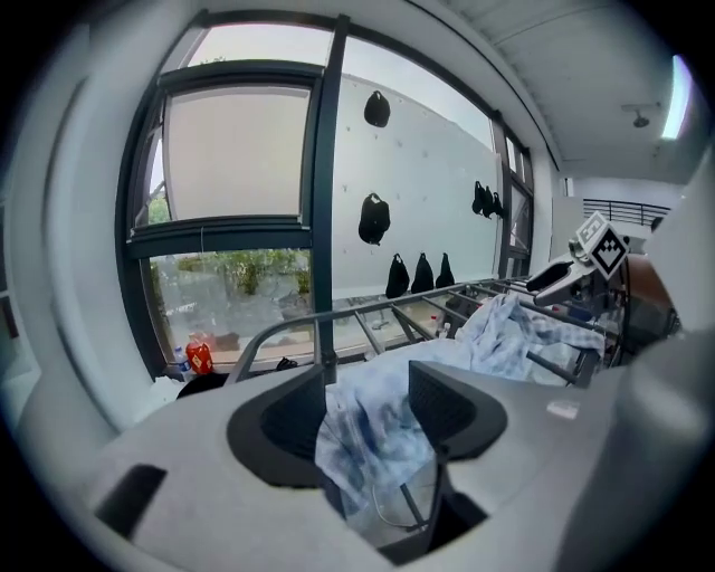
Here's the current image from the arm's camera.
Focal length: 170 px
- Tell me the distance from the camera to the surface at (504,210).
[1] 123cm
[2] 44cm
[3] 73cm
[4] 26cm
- 1
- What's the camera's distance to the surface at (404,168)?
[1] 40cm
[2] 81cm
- 2
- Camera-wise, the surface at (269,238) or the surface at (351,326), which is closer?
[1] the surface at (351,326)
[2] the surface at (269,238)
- 2
